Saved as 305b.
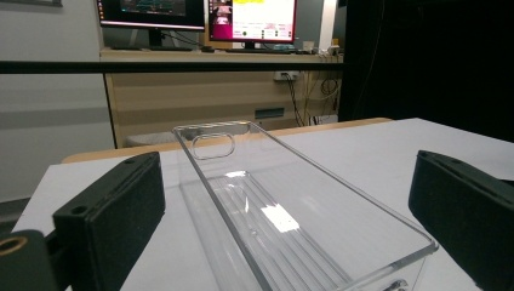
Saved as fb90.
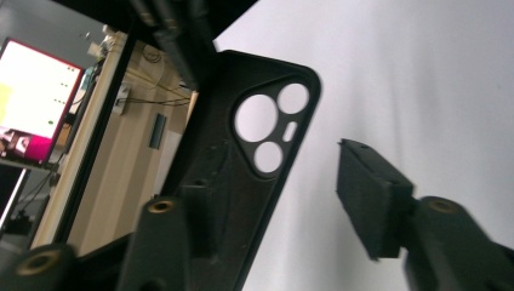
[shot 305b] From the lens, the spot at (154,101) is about 139.3 cm away.
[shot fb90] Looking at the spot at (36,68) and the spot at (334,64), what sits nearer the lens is the spot at (334,64).
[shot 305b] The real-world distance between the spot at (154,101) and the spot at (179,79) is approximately 17.3 cm.
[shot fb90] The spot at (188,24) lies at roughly 14.0 cm from the camera.
